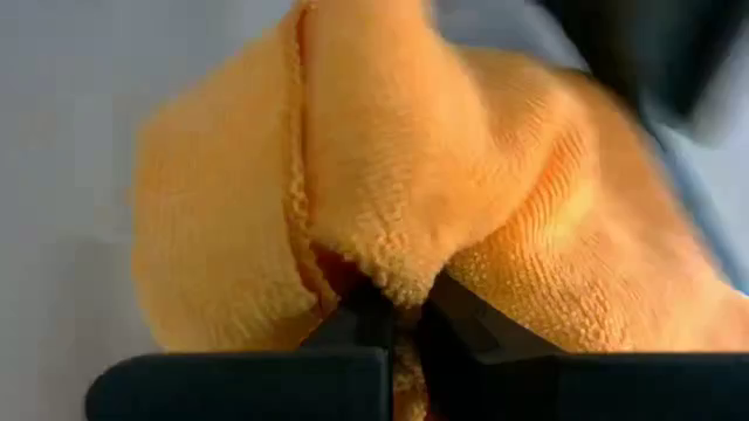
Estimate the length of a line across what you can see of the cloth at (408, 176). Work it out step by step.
Real span: about 17.2 cm
Edge pixels: (136, 175), (663, 177)
Apparent span = sqrt((663 - 136)^2 + (177 - 175)^2) = 527 px
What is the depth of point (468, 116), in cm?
9.8
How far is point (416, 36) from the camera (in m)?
0.10
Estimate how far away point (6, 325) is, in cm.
8.8
